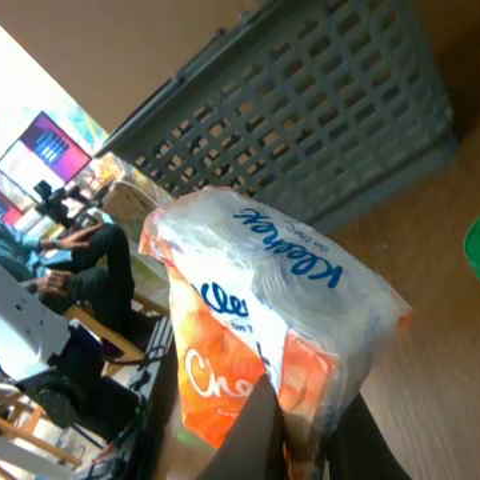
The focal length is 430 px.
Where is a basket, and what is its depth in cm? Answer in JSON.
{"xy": [300, 118], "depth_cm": 51.1}
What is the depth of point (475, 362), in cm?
33.7
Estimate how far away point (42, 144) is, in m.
2.504
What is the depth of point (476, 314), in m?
0.368
